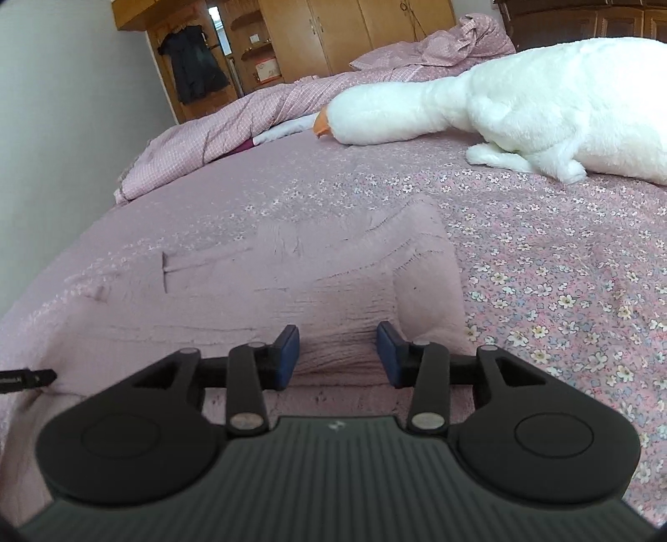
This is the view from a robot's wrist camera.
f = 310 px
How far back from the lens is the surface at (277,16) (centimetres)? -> The depth of the surface at (277,16) is 205.7cm.
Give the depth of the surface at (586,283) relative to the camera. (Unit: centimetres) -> The camera is separated from the surface at (586,283) by 15.8cm.
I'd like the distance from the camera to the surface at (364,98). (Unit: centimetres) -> In camera coordinates, the surface at (364,98) has a depth of 50.7cm.
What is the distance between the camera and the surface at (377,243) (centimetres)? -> The distance from the camera to the surface at (377,243) is 24.7cm.
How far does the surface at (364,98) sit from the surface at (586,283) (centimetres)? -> The surface at (364,98) lies at a distance from the surface at (586,283) of about 48.0cm.
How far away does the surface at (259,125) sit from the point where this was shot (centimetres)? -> The distance between the camera and the surface at (259,125) comes out to 99.8cm.
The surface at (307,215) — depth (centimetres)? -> Along the camera's viewing axis, the surface at (307,215) is 35.4cm out.
